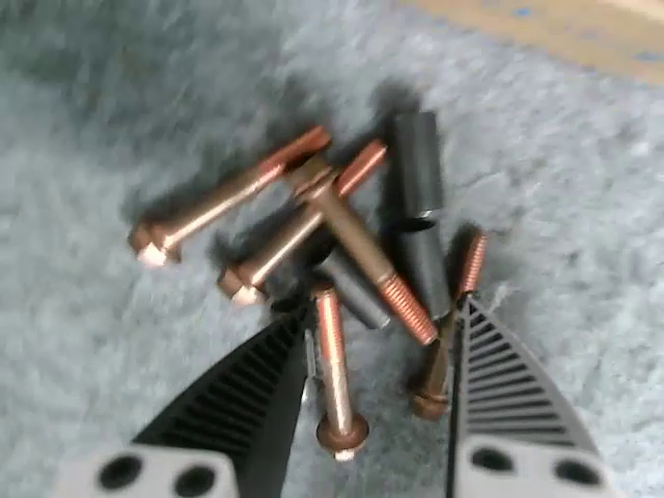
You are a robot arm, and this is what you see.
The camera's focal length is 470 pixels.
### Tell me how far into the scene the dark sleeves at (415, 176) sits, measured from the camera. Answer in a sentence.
In camera coordinates, the dark sleeves at (415, 176) have a depth of 15.5 centimeters.

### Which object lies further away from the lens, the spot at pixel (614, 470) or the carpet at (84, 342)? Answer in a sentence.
When the spot at pixel (614, 470) and the carpet at (84, 342) are compared by camera distance, the farther is the spot at pixel (614, 470).

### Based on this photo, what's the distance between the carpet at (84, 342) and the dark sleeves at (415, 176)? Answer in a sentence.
The distance of the carpet at (84, 342) from the dark sleeves at (415, 176) is about 12.7 centimeters.

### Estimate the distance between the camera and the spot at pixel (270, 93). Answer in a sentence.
From where the picture was taken, the spot at pixel (270, 93) is about 15.6 centimeters away.

